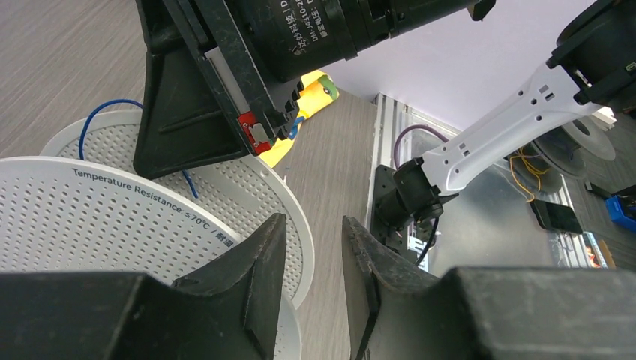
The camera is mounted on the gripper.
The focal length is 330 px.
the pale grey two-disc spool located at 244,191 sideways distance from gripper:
Left: 4cm
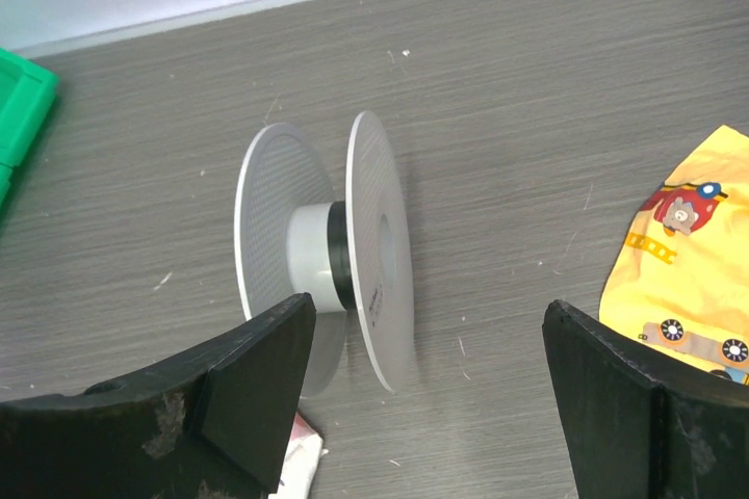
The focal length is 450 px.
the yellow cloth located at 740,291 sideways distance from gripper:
Right: 25cm
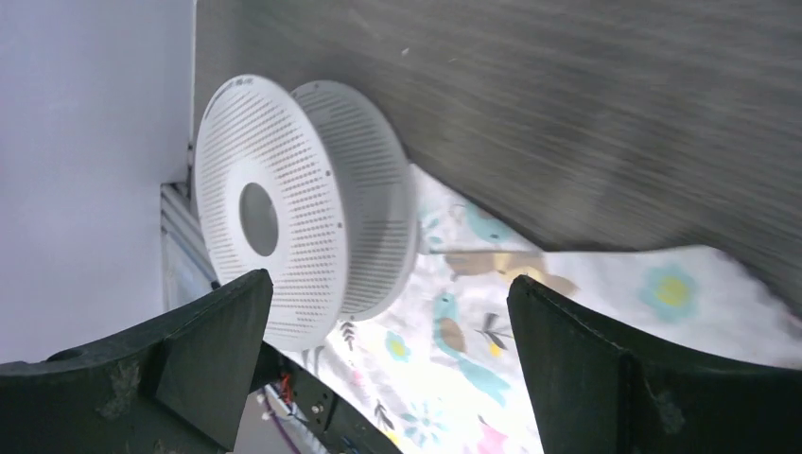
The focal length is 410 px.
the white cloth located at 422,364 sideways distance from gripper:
Right: 2cm
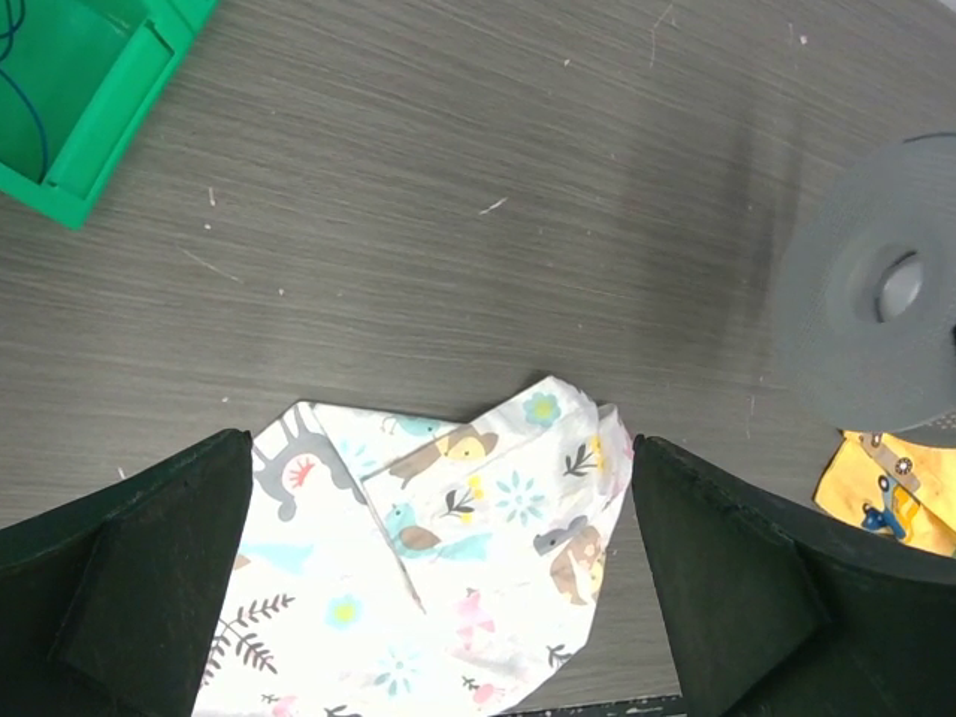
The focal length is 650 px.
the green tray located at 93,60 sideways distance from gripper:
Left: 19cm
